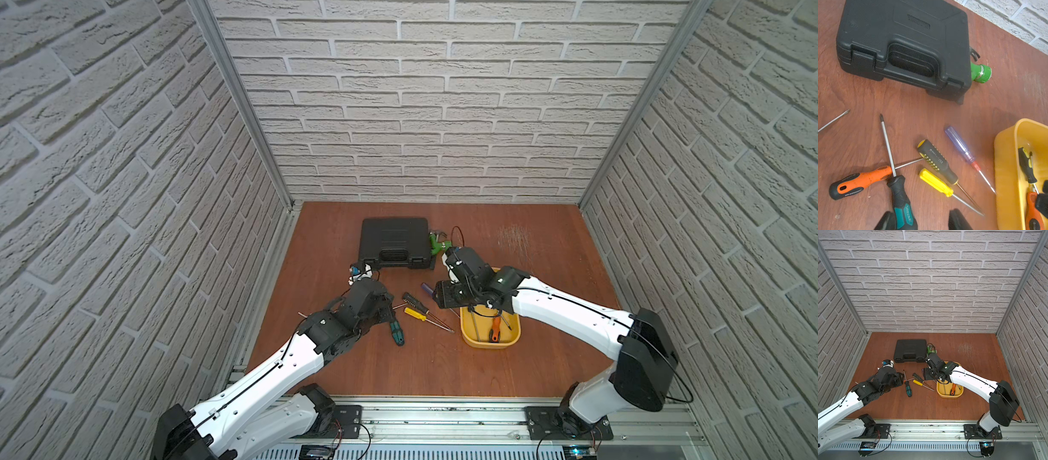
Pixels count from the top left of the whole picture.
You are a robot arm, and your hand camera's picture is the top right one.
Query: Give me the side offset to the black-and-yellow screwdriver at (935, 161), measured from the fingertips. Report lengths in inches.
Result: Right 0.8 inches.
Query: Give me the side offset to the yellow screwdriver at (935, 182), measured from the fingertips. Report lengths in inches.
Result: Right 0.8 inches.
Query: Give me the side offset to the yellow tub at (1003, 178), measured from the fingertips. Report lengths in inches.
Result: Right 6.4 inches.
Query: Give me the side offset to the teal-handled screwdriver at (905, 223), measured from the fingertips. Report lengths in inches.
Result: Left 1.0 inches.
Query: Give me the side offset to the long orange screwdriver at (858, 182), measured from the fingertips. Report lengths in inches.
Result: Left 3.5 inches.
Query: Give me the side offset to the black case at (903, 40), measured from the fingertips. Report lengths in inches.
Result: Left 1.3 inches.
Query: do i go right to grab the purple screwdriver at (960, 145)? (yes/no)
Result: Yes.
Query: Distance the end effector must still advance to come level with the black case at (903, 40) in inches?
Result: 8.4 inches.
